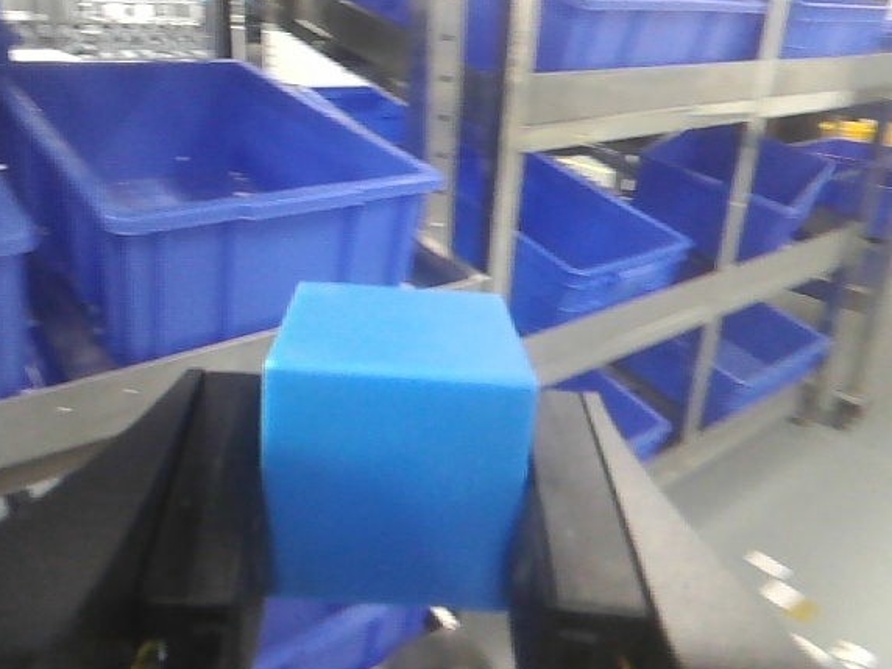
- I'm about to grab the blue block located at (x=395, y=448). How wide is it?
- around 3.2 cm
